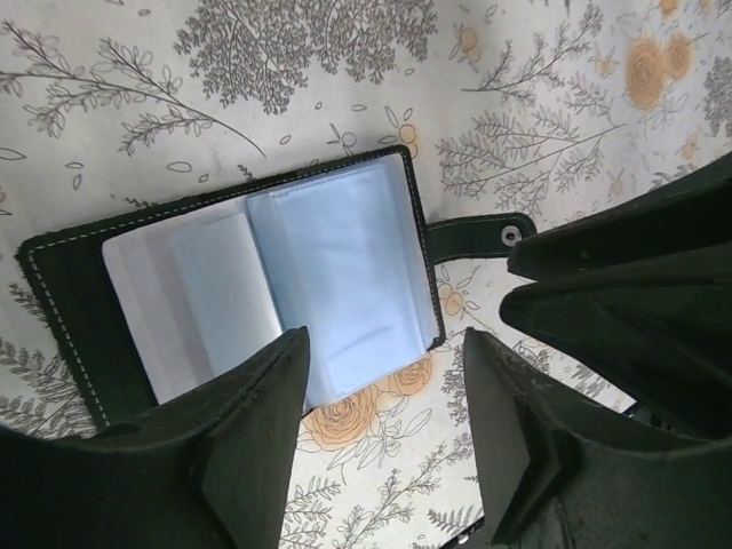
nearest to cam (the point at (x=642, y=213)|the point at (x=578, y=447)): point at (x=578, y=447)
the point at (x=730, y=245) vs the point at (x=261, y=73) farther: point at (x=261, y=73)
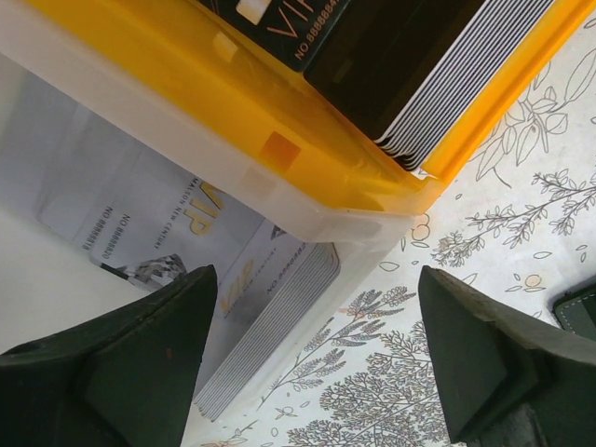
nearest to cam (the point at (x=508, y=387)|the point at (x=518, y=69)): point at (x=508, y=387)
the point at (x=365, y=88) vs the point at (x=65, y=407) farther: point at (x=365, y=88)
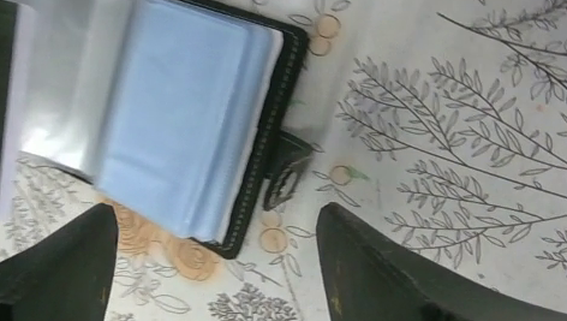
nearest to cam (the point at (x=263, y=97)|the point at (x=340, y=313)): point at (x=340, y=313)
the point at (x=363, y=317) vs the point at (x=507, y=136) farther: point at (x=507, y=136)
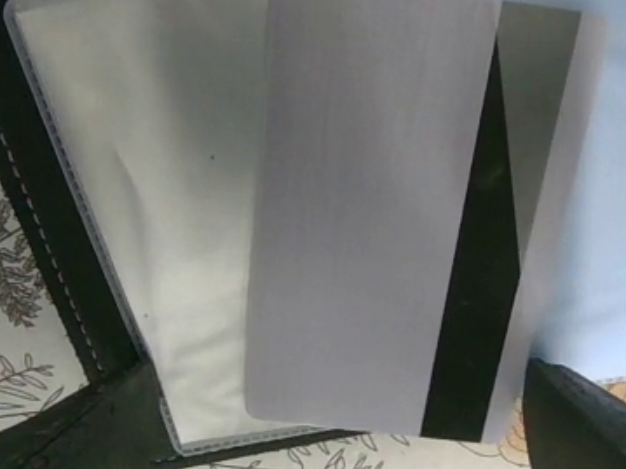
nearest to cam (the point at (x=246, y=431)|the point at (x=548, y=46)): point at (x=548, y=46)
